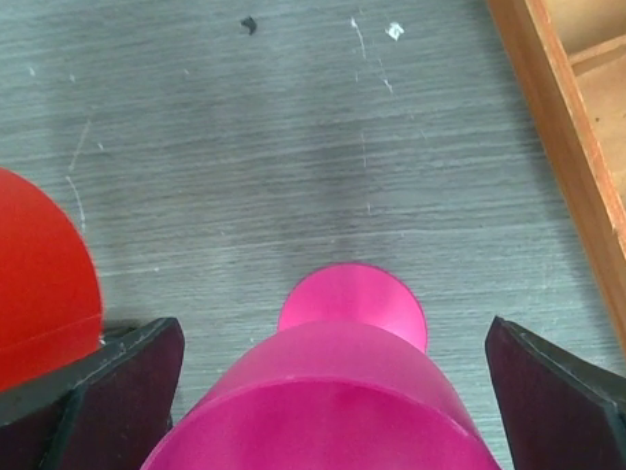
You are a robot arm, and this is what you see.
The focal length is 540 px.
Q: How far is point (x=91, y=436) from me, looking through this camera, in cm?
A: 10 cm
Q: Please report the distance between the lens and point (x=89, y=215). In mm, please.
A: 278 mm
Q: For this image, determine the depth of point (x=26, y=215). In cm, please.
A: 13 cm
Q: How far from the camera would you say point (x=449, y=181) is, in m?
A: 0.26 m
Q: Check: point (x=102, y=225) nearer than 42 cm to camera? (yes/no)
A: yes
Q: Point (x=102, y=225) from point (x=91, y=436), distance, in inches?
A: 8 in
